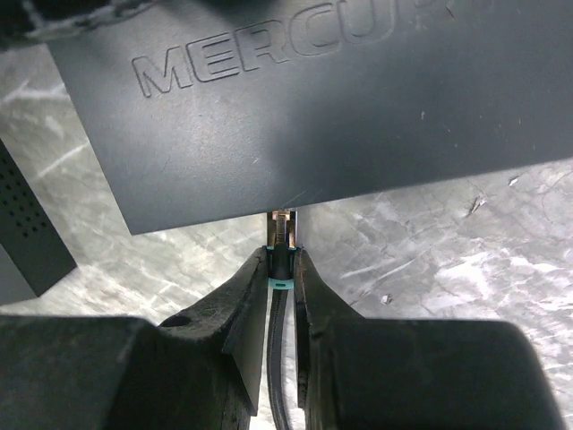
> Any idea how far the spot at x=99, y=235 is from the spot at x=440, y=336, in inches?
Approximately 6.4 inches
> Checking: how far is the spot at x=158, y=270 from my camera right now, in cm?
Approximately 16.5 centimetres
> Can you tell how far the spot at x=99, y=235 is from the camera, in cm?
Approximately 16.0 centimetres
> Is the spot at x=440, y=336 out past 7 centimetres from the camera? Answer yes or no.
No
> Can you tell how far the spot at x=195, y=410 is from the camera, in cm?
Approximately 5.5 centimetres
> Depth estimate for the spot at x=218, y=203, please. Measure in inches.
Approximately 4.6 inches
